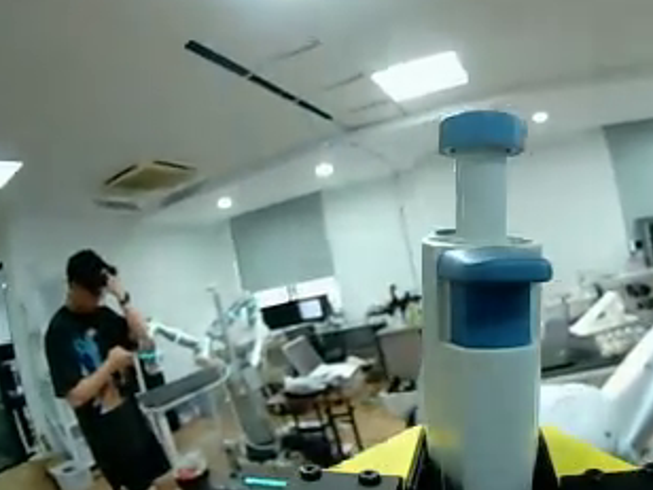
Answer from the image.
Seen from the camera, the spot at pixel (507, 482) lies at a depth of 0.07 meters.
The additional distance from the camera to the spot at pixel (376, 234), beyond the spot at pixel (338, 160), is 0.94 meters.
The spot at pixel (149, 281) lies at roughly 5.33 meters from the camera.
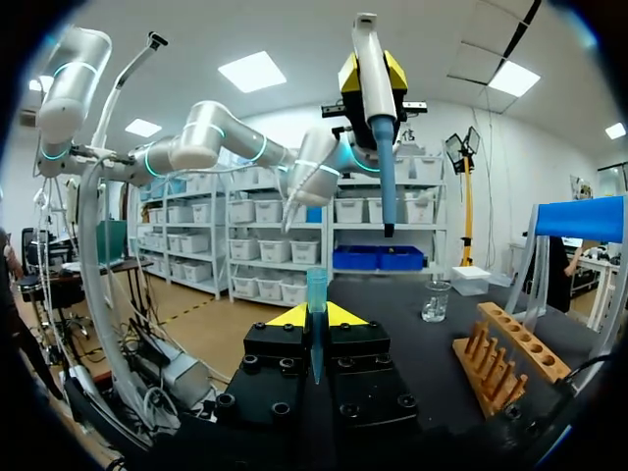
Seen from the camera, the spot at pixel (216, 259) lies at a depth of 2.32 meters.
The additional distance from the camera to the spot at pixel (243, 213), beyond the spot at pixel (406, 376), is 1.88 meters.
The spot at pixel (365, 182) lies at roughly 1.87 meters from the camera.
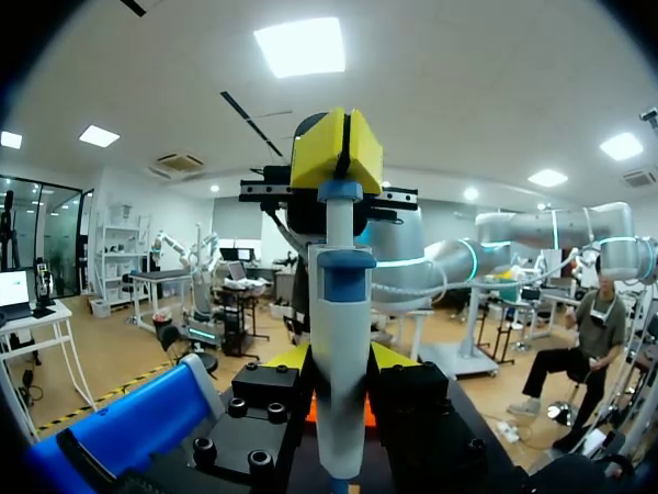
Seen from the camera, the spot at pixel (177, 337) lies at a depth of 1.36 meters.
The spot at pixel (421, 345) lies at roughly 2.45 meters from the camera.
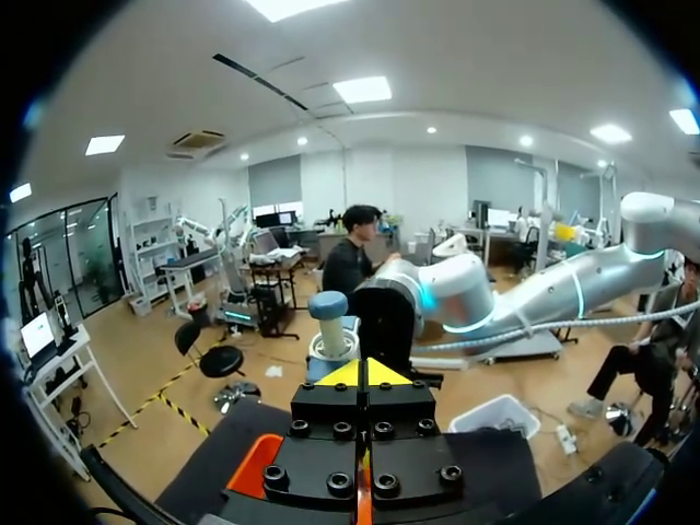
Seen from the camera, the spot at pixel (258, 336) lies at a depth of 2.16 meters.
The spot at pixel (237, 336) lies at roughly 2.13 meters from the camera.
